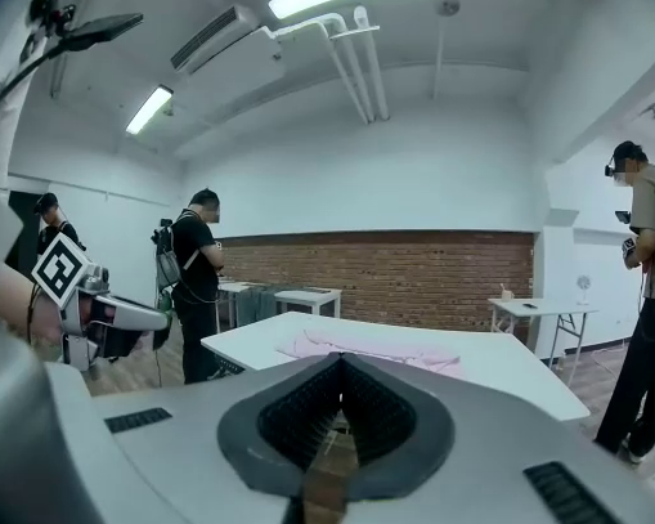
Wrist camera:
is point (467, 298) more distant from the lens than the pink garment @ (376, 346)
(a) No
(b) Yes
(b)
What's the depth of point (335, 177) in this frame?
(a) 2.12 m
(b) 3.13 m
(a)
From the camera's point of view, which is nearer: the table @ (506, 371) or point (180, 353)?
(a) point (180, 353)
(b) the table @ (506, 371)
(b)
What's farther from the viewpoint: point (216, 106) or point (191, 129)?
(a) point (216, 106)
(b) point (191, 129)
(b)
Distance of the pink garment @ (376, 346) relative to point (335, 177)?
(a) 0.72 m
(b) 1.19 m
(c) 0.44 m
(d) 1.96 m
(d)
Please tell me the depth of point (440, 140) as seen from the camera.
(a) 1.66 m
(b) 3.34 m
(a)
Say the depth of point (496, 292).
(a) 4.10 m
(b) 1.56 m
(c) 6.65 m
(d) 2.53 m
(b)
